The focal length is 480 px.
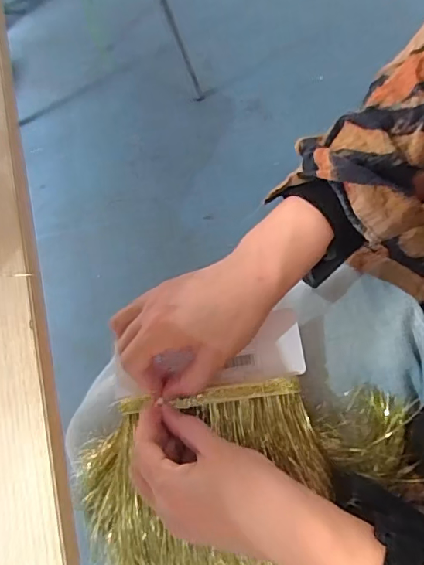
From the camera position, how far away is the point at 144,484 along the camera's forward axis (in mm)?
329

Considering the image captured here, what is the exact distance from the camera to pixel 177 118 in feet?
4.057

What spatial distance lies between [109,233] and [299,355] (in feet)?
2.645

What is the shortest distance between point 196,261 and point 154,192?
0.207 meters

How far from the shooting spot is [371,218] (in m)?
0.348

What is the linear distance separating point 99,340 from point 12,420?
0.751 metres

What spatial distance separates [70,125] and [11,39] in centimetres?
34.9

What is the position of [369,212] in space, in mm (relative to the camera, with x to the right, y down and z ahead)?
(108, -48, 345)

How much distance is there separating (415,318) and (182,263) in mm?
734

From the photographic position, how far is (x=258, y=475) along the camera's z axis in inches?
12.32

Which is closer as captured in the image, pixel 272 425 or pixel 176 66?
pixel 272 425

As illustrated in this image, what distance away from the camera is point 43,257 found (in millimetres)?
1078

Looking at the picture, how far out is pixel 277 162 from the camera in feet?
3.956

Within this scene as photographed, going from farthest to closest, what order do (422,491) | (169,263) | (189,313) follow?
(169,263), (422,491), (189,313)

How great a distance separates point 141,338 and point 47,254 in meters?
0.816

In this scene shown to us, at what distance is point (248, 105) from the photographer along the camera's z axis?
4.102 ft

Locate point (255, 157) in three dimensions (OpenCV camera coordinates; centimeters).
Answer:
(10.3, -30.8, 120.8)

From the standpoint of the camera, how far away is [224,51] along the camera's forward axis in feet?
4.268

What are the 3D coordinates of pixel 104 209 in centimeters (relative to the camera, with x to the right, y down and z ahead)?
(-26.2, -17.3, 114.3)

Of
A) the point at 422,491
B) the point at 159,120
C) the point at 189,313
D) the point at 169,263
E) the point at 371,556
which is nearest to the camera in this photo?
the point at 371,556

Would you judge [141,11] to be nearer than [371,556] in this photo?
No

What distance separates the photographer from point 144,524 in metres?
0.370

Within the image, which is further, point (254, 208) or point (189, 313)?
point (254, 208)
